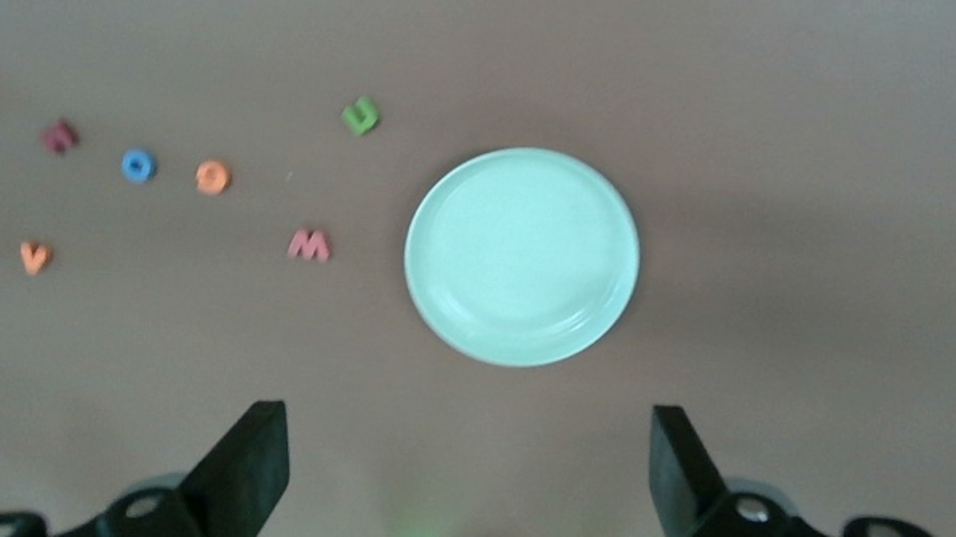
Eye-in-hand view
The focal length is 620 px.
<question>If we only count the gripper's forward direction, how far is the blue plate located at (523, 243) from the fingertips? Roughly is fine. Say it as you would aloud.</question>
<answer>Thirty-eight centimetres</answer>
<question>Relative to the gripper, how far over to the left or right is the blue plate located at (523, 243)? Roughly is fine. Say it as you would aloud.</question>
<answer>Two centimetres to the right</answer>
